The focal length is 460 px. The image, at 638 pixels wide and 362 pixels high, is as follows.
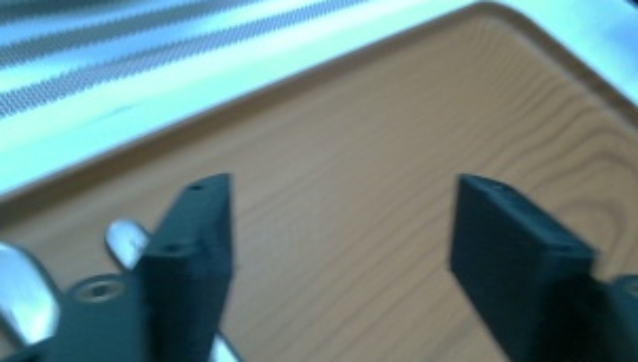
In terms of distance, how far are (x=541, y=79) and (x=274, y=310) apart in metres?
0.25

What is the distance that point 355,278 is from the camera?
0.17 meters

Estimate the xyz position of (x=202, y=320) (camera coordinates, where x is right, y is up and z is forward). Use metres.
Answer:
(-0.020, -0.023, 0.075)

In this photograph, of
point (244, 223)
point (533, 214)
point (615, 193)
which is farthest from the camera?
point (615, 193)

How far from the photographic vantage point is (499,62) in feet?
1.00

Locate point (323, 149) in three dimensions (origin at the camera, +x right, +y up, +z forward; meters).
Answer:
(0.002, 0.014, 0.203)

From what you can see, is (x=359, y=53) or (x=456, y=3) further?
(x=456, y=3)

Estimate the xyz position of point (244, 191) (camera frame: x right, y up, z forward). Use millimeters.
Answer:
(-29, -4, 175)

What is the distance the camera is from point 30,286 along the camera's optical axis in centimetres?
12.2

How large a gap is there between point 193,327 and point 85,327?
18 mm

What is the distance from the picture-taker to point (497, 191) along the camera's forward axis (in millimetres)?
94

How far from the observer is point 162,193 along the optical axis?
0.16 metres

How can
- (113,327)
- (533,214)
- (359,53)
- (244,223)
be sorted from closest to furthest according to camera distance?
1. (113,327)
2. (533,214)
3. (244,223)
4. (359,53)

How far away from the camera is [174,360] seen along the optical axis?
0.07m

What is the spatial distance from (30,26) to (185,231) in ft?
0.54

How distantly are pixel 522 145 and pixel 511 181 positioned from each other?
33 mm

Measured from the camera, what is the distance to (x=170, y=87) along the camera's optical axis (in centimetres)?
19.7

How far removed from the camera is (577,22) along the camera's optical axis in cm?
40.3

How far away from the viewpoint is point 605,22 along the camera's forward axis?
1.383 feet

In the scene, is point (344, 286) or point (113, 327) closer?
point (113, 327)

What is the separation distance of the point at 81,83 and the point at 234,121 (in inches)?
2.45
